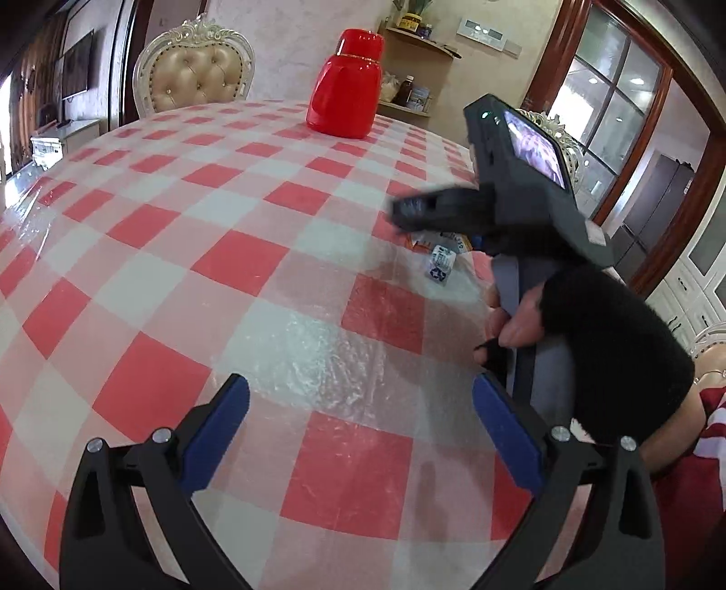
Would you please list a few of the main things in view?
Table, checked tablecloth, jug, tufted chair, handheld device, shelves

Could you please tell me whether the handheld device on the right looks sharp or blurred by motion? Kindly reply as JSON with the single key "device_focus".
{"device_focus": "blurred by motion"}

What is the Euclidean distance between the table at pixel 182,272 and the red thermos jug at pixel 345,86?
It comes to 45.1 cm.

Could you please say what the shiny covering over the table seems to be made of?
Clear plastic

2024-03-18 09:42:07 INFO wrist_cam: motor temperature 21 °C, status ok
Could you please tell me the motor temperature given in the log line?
21 °C

